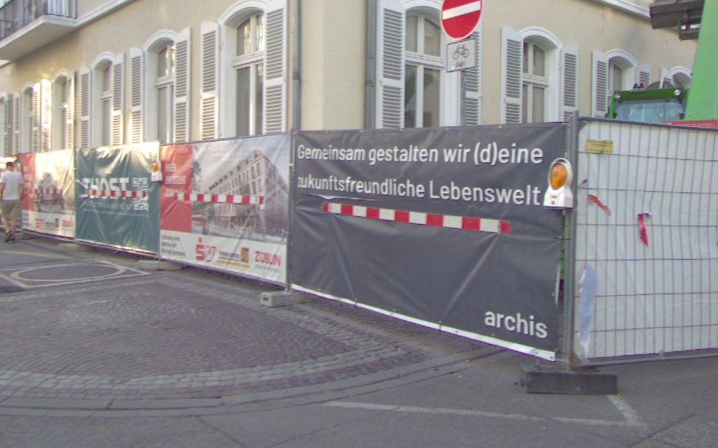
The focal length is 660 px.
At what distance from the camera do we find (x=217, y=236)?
9.07 m

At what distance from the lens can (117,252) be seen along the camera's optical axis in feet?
39.5

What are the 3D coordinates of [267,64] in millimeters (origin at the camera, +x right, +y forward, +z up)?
(-1284, 8981, 2135)

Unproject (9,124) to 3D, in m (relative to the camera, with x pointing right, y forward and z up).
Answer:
(-10.24, 18.24, 2.79)

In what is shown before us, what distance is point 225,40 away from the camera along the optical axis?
390 inches

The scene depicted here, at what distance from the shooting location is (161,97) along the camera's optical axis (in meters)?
11.9

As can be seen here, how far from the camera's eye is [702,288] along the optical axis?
575cm

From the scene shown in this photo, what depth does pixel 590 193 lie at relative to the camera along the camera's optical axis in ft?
17.0

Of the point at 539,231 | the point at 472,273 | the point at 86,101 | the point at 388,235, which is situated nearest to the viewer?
the point at 539,231

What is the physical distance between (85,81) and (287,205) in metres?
8.41

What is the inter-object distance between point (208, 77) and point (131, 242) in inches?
125

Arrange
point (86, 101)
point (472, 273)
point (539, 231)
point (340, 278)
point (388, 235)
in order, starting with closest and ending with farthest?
1. point (539, 231)
2. point (472, 273)
3. point (388, 235)
4. point (340, 278)
5. point (86, 101)

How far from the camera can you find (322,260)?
24.0 ft

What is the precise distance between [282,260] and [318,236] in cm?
75

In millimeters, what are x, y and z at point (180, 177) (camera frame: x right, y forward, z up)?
(-2716, 9776, 674)

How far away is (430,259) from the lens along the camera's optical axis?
244 inches

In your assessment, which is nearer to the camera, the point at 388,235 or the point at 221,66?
the point at 388,235

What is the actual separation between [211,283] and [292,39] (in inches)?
132

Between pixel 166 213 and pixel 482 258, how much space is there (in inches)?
235

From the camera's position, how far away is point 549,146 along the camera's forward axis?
17.2 feet

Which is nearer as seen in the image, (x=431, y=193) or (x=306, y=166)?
(x=431, y=193)

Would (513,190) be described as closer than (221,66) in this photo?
Yes

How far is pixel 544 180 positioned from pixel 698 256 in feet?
4.90
